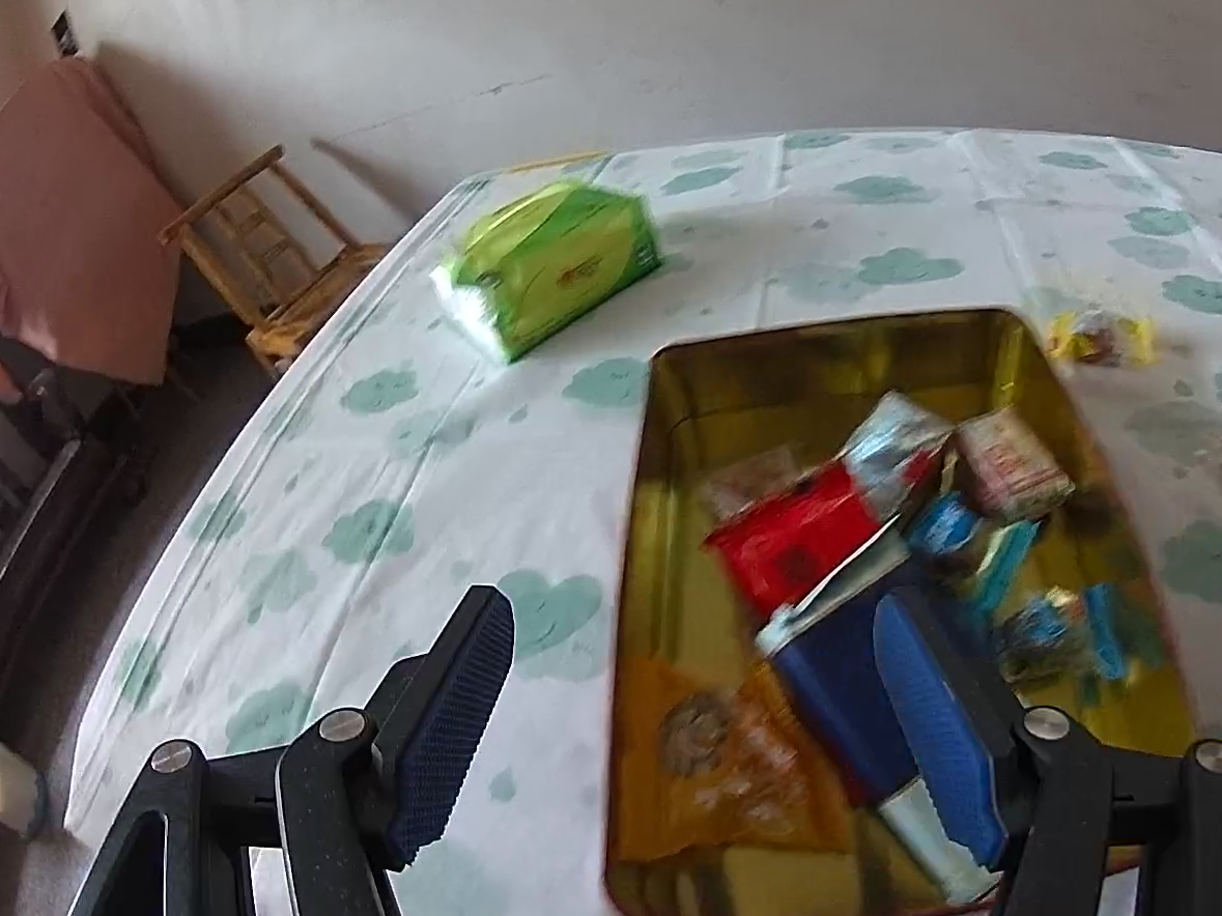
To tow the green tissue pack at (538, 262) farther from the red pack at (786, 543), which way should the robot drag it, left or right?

left

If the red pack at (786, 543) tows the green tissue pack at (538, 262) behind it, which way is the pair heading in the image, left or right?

right

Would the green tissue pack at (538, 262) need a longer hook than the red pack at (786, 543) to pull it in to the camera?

yes

